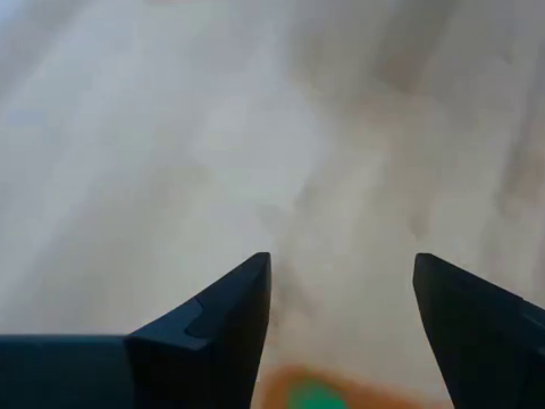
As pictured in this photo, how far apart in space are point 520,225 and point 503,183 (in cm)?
3.7

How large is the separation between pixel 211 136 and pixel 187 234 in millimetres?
78

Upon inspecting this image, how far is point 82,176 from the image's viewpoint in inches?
10.74

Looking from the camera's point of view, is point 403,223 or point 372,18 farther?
point 372,18

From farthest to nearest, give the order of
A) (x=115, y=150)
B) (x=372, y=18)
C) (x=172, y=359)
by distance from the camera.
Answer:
(x=372, y=18) → (x=115, y=150) → (x=172, y=359)

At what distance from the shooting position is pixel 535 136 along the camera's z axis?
1.003ft

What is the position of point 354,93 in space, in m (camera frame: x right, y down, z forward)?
(0.070, -0.093, 0.307)

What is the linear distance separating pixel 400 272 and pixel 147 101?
23.3 centimetres

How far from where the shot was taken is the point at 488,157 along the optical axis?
0.973ft

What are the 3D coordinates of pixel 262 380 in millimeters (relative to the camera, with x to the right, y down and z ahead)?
(-6, 114, 239)

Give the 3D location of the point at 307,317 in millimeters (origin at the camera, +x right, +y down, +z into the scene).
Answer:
(24, 78, 252)

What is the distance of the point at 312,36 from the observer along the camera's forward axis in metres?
0.322

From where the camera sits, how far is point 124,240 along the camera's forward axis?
0.261m

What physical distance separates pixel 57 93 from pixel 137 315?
0.589 ft

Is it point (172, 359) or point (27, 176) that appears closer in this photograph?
point (172, 359)

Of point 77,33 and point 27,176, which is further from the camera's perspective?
point 77,33

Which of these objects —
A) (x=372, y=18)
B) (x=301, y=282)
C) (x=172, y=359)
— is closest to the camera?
(x=172, y=359)

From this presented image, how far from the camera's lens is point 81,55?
30.3cm

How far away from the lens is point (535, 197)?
28.8cm

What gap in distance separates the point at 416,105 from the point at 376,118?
40 millimetres

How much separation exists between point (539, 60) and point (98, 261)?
1.375ft

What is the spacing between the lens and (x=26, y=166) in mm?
273

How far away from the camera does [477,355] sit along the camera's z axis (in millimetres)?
70
